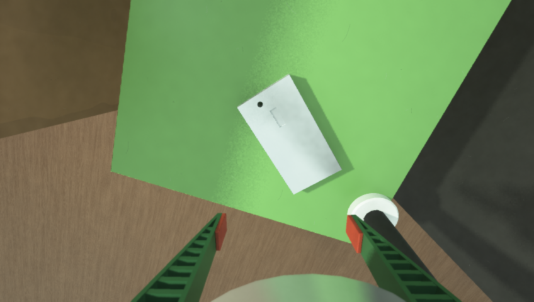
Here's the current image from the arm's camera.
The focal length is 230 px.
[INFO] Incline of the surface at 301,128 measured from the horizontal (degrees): 0
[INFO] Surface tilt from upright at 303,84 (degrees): 90
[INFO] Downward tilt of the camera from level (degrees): 71
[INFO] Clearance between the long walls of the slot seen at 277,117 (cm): 1.1
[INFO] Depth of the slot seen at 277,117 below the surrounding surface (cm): 0.3
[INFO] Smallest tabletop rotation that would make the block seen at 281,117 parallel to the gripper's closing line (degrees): 58
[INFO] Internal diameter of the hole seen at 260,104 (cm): 0.9
